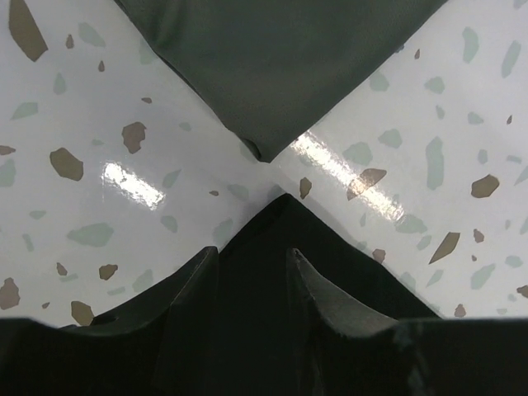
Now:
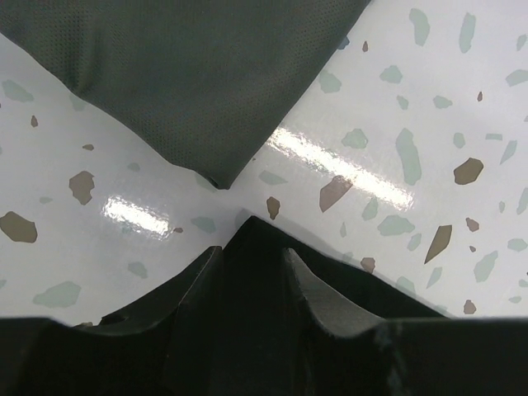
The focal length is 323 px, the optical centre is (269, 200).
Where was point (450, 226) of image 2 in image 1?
[458, 234]
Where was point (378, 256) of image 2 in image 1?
[389, 249]
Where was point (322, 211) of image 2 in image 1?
[348, 199]
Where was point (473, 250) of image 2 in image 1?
[474, 259]
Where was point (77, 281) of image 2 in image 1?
[111, 224]
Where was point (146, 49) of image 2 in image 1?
[225, 18]
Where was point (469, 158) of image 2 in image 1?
[488, 175]
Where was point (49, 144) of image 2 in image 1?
[111, 91]
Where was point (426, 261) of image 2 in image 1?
[430, 262]
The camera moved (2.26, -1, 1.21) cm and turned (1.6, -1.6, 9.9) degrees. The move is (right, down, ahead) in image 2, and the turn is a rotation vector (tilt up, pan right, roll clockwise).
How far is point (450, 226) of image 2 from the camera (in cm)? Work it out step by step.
In image 1: (458, 234)
Lens distortion: small
Corrected for the turn = (458, 234) rotated by (-1.6, 1.6, -9.9) degrees = (475, 209)
Parallax in x = 475 - 450 = 25 px
Pixels from centre = 475 - 269 = 206 px
Depth = (focal length · move right - pixels from centre · move ahead) / parallax = (323 · 2.26 - 206 · 1.21) / 25 = (729.98 - 249.26) / 25 = 480.72 / 25 = 19.2 cm
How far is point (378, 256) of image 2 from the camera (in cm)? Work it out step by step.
In image 1: (389, 249)
Lens distortion: small
Corrected for the turn = (389, 249) rotated by (-1.6, 1.6, -9.9) degrees = (407, 236)
Parallax in x = 407 - 378 = 29 px
Pixels from centre = 407 - 269 = 138 px
Depth = (focal length · move right - pixels from centre · move ahead) / parallax = (323 · 2.26 - 138 · 1.21) / 29 = (729.98 - 166.98) / 29 = 563 / 29 = 19.4 cm
